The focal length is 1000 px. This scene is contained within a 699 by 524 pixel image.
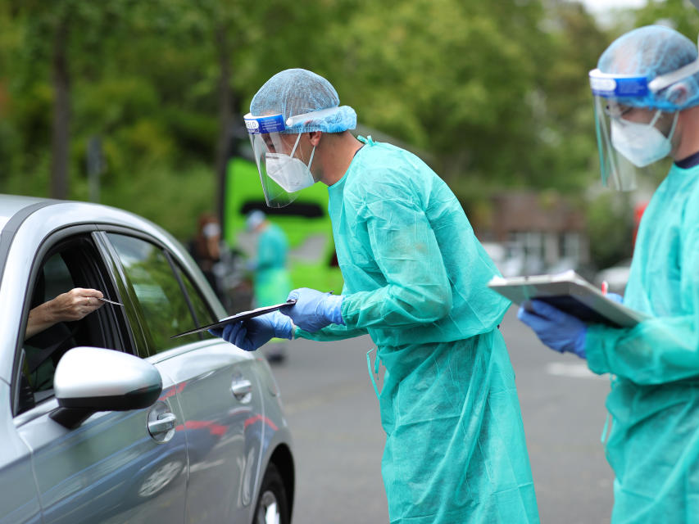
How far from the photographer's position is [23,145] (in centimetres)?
3286

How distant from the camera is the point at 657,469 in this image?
2.32 m

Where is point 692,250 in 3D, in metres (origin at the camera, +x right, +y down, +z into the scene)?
(0.76, -0.02, 2.20)

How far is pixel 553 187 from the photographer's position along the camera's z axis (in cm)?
6344

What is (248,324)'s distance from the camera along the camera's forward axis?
3.18m

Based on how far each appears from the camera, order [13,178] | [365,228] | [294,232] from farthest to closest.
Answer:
[13,178] > [294,232] > [365,228]

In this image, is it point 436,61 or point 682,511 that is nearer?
point 682,511

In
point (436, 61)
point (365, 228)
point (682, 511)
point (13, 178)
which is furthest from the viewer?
point (436, 61)

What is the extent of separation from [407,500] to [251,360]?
1.24 meters

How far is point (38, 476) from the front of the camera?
236cm

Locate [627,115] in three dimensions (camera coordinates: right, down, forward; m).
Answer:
(0.68, -0.36, 2.45)

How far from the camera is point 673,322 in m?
2.24

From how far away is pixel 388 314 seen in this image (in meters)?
2.77

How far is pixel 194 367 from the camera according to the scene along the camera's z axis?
3.44 meters

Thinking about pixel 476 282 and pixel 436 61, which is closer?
pixel 476 282

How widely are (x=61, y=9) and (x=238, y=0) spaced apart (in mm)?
4779

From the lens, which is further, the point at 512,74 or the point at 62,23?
the point at 512,74

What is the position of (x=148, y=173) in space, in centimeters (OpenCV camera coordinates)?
(-653, -287, 3253)

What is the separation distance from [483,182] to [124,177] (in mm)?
30275

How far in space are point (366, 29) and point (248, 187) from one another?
1794cm

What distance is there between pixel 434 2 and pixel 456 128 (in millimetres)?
9228

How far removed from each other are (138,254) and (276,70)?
20605 mm

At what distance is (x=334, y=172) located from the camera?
310 cm
